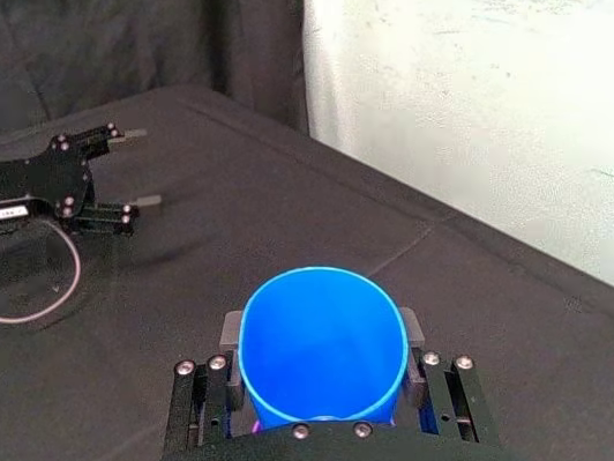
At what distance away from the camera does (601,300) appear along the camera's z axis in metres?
0.368

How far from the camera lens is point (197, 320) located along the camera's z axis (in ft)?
1.215

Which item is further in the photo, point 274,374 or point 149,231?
point 149,231

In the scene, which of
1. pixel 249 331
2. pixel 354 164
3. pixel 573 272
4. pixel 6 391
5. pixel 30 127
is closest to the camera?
pixel 249 331

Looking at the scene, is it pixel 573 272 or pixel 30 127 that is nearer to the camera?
pixel 573 272

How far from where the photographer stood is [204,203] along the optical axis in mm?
504

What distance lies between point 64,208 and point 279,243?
7.63 inches

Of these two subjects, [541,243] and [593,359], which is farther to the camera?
[541,243]

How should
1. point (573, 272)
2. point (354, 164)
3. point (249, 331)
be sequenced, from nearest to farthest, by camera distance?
point (249, 331), point (573, 272), point (354, 164)

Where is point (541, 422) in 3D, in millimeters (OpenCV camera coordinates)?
(149, 121, 292)

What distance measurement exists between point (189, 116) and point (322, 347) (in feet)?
1.915

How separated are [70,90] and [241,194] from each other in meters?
0.409

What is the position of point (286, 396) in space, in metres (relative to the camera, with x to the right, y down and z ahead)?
(-0.009, 0.075, 0.205)

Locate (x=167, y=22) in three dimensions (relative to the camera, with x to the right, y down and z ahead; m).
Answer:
(-0.233, -0.348, 0.748)

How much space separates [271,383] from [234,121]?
0.537m

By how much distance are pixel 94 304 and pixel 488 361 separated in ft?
1.056

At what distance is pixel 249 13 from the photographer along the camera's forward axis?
30.08 inches

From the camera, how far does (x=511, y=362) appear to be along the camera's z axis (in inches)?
12.87

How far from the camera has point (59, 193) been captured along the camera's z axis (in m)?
0.336

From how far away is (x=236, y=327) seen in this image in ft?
0.580

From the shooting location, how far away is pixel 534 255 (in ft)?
1.351

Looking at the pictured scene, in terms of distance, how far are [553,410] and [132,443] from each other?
0.896 ft

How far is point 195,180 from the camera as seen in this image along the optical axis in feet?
1.794
